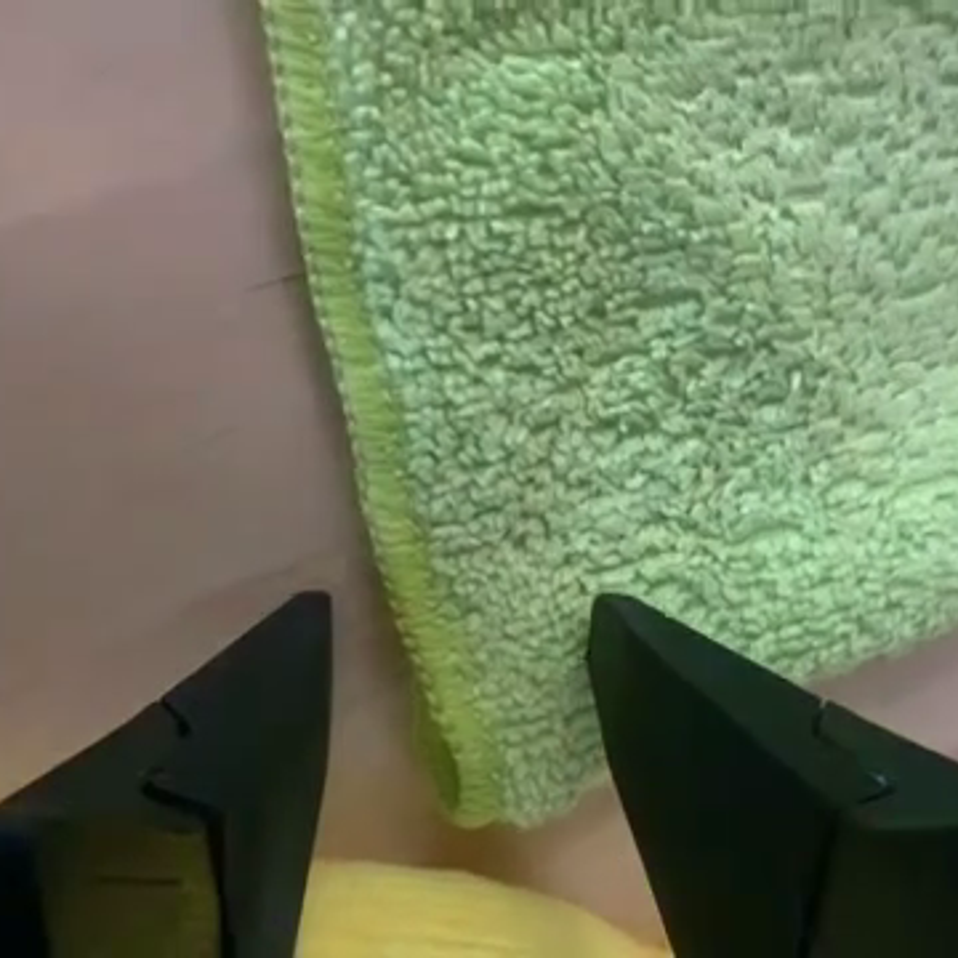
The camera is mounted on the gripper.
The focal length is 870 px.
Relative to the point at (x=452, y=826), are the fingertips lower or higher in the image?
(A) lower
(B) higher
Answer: B
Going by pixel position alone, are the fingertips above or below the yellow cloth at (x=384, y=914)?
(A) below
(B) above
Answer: B
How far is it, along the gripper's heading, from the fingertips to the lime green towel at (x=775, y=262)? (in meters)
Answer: 0.014 m
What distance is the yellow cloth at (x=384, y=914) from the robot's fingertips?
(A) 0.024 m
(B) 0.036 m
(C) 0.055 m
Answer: B
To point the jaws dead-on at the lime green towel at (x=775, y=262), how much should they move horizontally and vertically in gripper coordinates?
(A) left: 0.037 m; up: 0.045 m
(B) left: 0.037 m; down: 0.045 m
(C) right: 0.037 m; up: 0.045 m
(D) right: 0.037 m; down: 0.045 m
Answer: C
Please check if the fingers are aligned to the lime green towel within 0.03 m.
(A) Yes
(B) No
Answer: B
